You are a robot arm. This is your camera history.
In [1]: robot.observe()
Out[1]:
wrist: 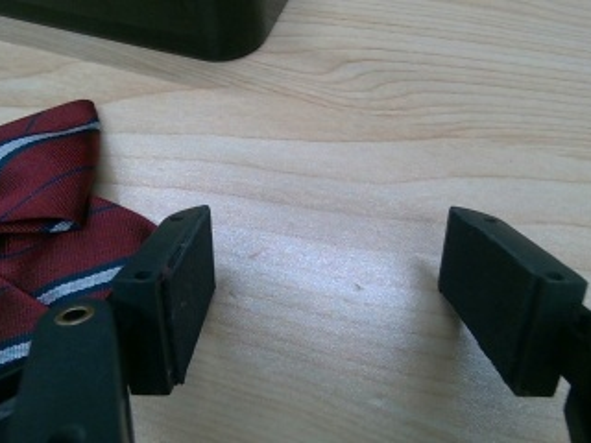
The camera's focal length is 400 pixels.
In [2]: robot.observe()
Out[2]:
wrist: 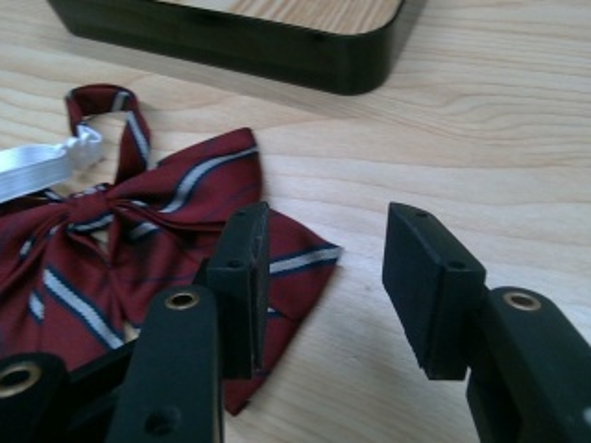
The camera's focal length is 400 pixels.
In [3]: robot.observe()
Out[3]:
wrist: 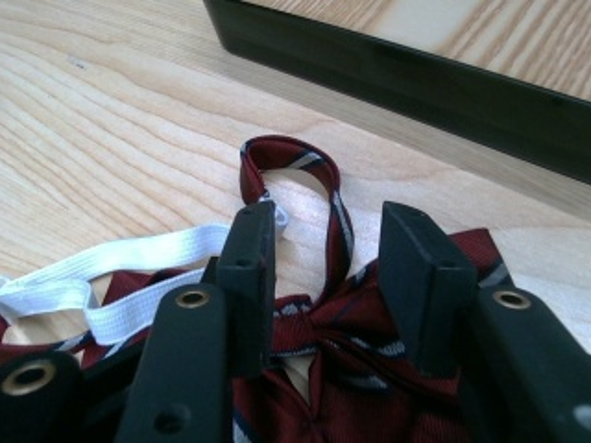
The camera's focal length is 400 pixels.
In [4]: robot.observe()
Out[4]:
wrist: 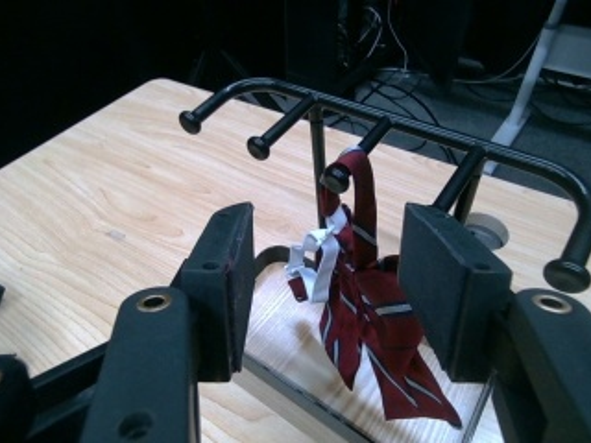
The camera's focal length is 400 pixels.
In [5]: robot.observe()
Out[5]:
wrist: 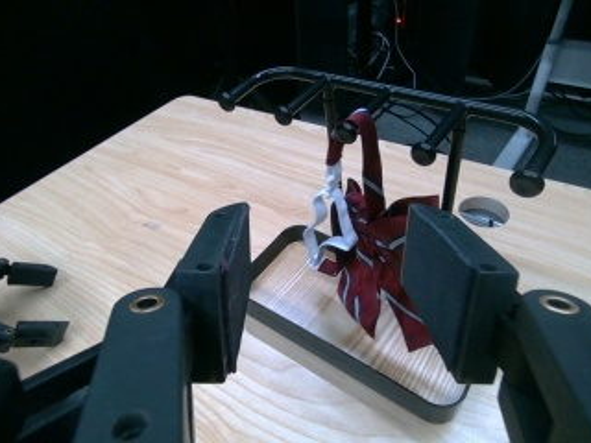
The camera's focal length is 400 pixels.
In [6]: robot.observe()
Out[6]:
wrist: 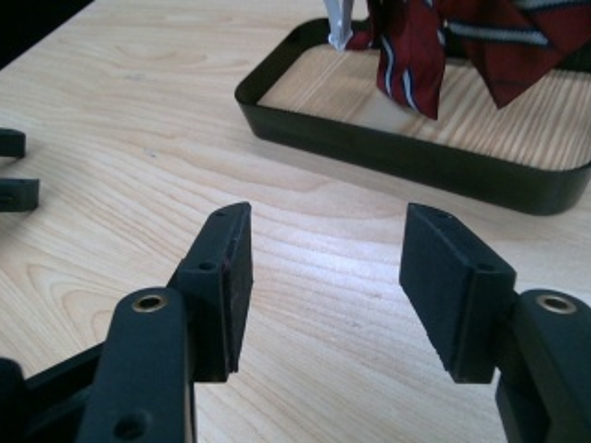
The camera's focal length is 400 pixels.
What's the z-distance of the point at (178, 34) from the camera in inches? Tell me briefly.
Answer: The point at (178, 34) sits about 15.9 in away.
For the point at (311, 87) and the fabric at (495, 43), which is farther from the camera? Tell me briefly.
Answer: The more distant is the point at (311, 87).
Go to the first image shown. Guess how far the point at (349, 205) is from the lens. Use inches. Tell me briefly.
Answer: The point at (349, 205) sits about 4.7 in away.
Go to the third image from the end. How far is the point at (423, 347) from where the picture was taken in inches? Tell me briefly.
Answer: That's 11.9 in.
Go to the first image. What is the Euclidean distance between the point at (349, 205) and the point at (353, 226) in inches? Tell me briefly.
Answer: About 0.3 in apart.
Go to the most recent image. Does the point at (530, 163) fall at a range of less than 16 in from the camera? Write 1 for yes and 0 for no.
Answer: 1
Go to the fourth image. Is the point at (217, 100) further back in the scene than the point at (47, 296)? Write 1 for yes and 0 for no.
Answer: 0
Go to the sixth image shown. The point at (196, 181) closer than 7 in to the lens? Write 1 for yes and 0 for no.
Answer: 0
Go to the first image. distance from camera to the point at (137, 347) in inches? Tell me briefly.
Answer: Approximately 2.6 in.
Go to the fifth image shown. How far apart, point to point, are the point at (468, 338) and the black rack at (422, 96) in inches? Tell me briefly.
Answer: The distance is about 7.3 in.
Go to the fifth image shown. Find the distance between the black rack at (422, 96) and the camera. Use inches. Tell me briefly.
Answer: The camera is 9.1 in from the black rack at (422, 96).
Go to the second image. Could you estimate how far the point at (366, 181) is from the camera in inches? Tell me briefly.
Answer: Depth: 6.1 in.
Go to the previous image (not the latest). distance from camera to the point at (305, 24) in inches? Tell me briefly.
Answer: 61.8 in from the camera.
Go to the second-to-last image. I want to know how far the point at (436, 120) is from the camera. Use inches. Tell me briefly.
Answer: Close to 67.5 in.
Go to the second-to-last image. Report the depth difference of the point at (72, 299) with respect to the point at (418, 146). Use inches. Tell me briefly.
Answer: About 8.0 in further away.
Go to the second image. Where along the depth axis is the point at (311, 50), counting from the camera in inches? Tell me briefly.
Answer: I'd say 6.4 in.
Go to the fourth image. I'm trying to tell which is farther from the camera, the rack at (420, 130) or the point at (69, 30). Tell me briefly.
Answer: The point at (69, 30) is the farther one.
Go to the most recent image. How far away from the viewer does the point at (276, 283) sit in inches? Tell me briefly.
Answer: About 7.8 in from the camera.
